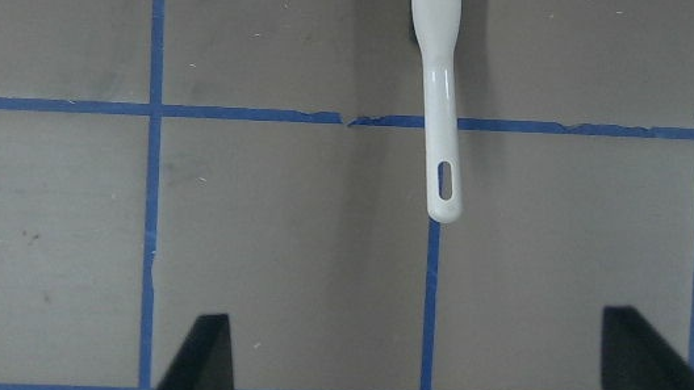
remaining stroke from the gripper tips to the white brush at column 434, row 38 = 0.310 m
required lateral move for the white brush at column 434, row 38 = right
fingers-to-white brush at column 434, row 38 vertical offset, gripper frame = up by 0.077 m
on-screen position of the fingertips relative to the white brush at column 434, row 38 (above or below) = below
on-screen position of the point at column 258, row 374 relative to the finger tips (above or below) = below
